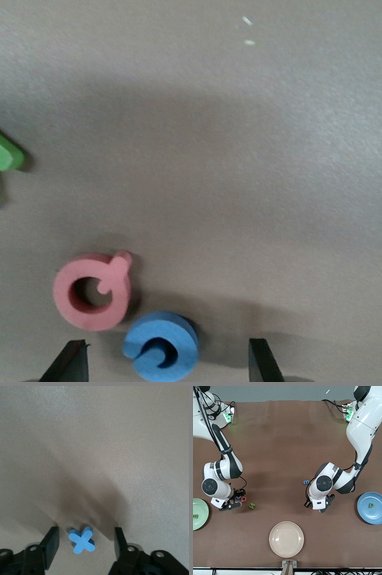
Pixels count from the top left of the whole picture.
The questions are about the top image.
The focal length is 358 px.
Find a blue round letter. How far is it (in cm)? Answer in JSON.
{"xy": [161, 344], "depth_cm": 15.5}
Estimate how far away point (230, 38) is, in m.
0.128
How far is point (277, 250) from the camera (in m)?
0.147
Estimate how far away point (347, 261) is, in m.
0.146
